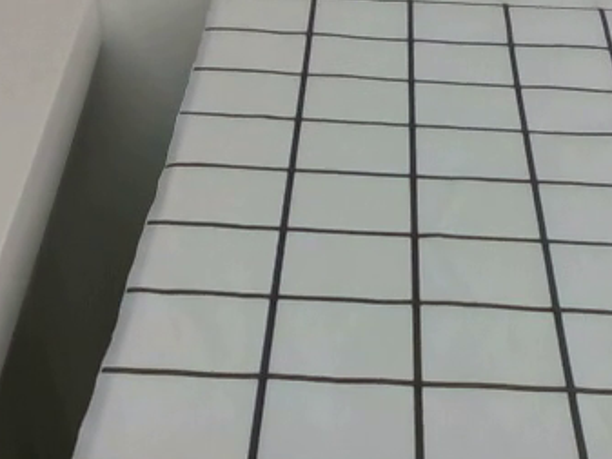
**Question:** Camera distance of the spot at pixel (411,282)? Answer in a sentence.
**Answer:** The spot at pixel (411,282) sits about 14.1 inches away.

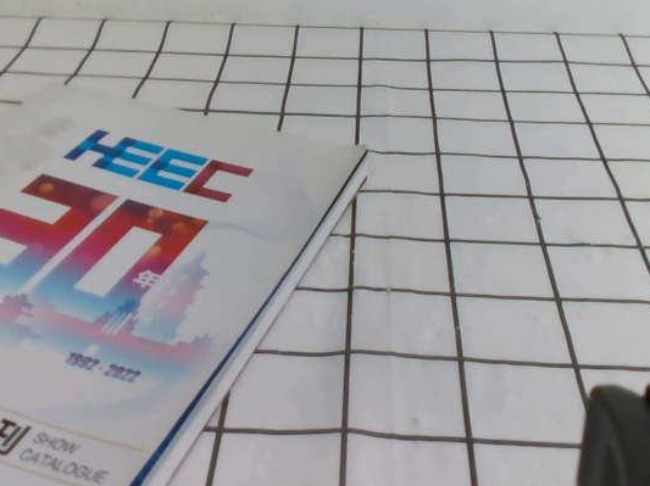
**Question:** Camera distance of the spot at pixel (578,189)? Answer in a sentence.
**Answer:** The spot at pixel (578,189) sits about 15.9 inches away.

